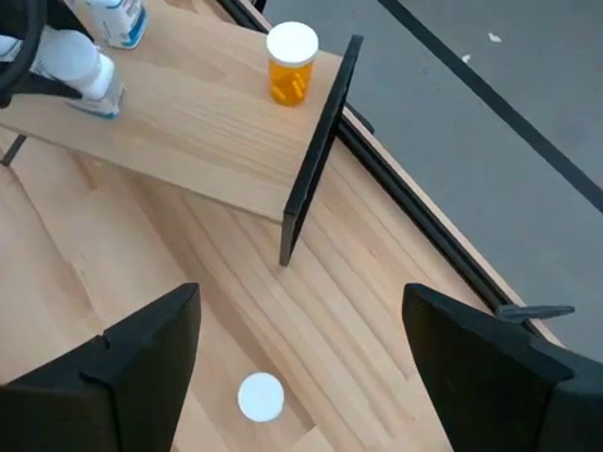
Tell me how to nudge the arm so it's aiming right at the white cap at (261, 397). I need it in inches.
0.7 inches to the left and 9.3 inches down
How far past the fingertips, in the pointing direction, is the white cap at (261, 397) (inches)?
approx. 8.5 inches
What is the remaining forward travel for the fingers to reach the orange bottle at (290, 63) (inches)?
approx. 10.9 inches
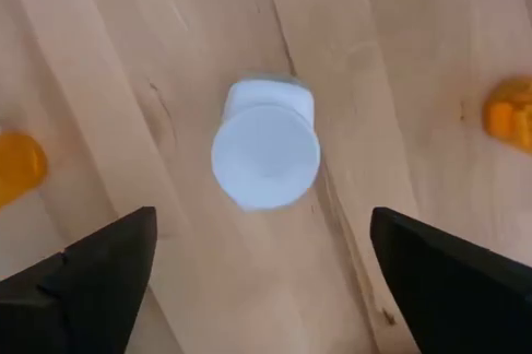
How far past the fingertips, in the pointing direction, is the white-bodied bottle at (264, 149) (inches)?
approx. 0.9 inches
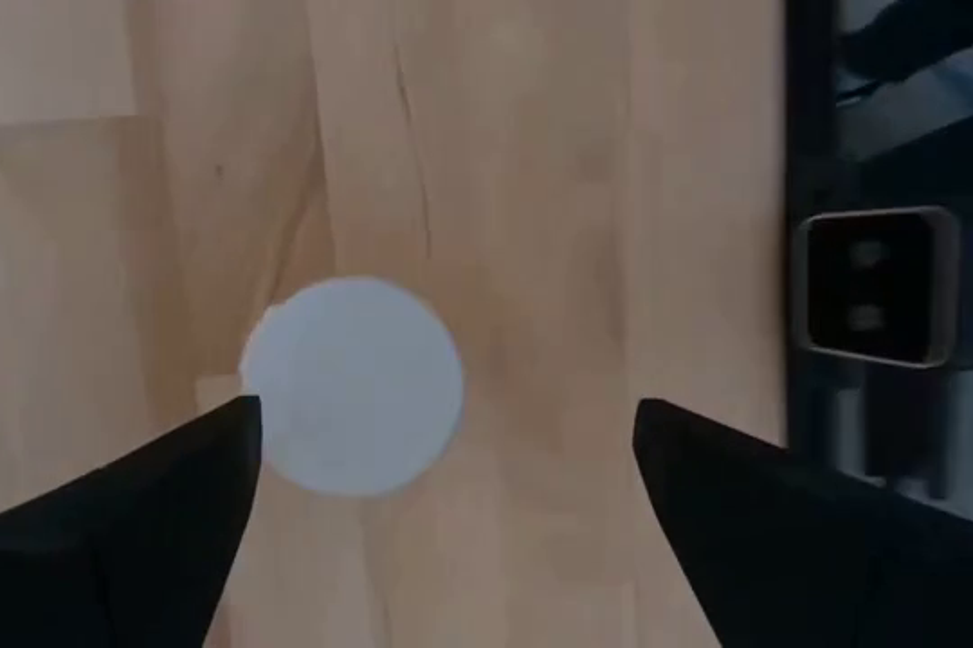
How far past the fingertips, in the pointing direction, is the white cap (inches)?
approx. 0.4 inches
